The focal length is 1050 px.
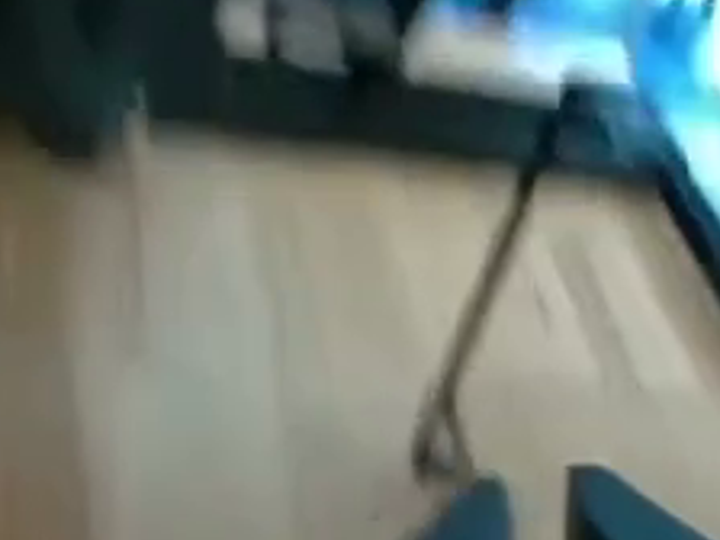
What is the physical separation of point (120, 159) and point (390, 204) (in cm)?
13.9

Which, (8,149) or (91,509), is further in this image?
(8,149)

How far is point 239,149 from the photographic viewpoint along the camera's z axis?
1.836 ft

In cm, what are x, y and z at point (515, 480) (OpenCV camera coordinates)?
(5.6, 7.5, 36.2)

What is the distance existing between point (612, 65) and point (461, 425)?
436mm

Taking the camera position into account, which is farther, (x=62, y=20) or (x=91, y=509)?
(x=91, y=509)

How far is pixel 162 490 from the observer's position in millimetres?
380

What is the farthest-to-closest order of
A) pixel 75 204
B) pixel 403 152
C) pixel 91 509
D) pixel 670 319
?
1. pixel 403 152
2. pixel 670 319
3. pixel 75 204
4. pixel 91 509

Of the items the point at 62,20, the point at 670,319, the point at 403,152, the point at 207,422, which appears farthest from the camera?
the point at 403,152

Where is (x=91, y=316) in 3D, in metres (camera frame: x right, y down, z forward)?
(-0.110, 0.020, 0.439)

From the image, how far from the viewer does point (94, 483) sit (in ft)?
1.232

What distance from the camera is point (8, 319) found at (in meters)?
0.426

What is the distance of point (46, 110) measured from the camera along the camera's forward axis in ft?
0.684

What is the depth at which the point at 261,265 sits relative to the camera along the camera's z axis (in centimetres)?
49.3

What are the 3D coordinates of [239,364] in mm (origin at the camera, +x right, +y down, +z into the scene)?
(-49, 40, 439)

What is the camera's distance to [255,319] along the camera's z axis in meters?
0.462

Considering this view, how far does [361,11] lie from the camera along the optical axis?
286 millimetres

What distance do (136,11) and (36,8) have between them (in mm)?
20

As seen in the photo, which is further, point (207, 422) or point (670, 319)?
point (670, 319)

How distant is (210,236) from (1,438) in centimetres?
15.3

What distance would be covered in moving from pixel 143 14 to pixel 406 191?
353 mm

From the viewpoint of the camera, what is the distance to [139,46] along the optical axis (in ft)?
0.730

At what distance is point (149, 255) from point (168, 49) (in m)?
0.228
